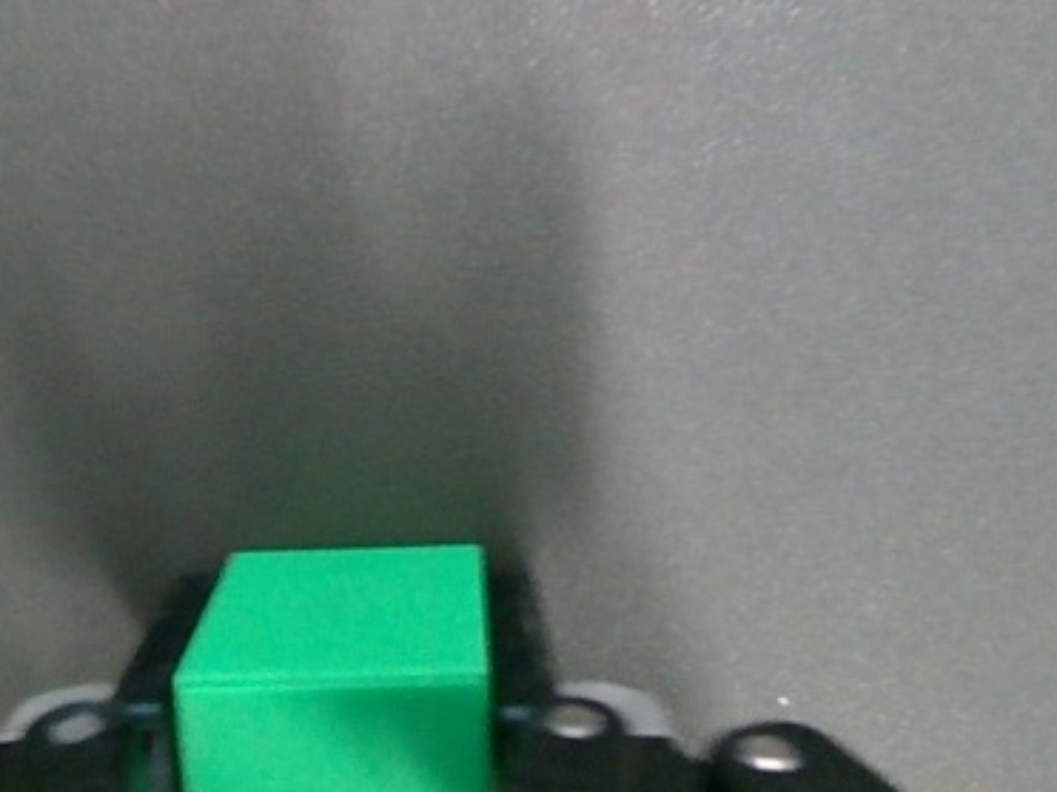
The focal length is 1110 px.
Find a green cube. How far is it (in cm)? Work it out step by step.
Location: (334, 716)
Opposite edges: (178, 742), (491, 742)
Span in pixels = 491 − 178 = 313 px
Real span ≈ 3.5 cm
Distance from the camera = focal length × real span ÷ span in pixels = 1110 × 3.5 ÷ 313 = 12.4 cm
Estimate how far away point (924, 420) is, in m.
0.15
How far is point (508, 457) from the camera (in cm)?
15.0
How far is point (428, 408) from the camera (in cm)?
15.0
